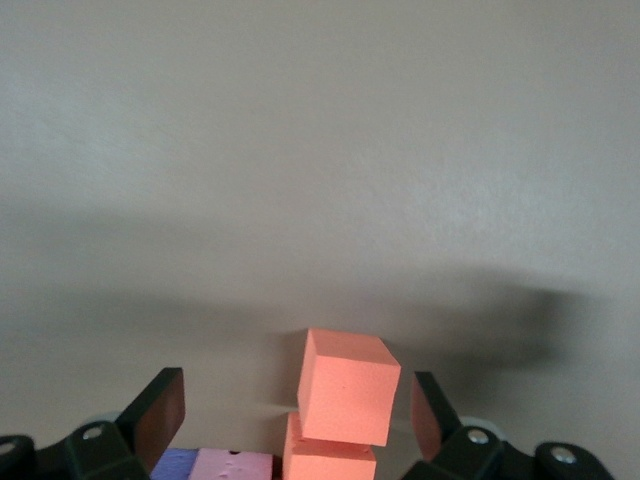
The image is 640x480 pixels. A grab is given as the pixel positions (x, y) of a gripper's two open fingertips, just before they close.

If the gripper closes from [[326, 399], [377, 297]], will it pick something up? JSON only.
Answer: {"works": false, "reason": "finger_hits_object"}

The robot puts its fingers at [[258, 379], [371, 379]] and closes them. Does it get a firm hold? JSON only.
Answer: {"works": false, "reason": "finger_hits_object"}

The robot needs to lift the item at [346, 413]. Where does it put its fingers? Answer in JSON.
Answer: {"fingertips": [[288, 369], [400, 390]]}

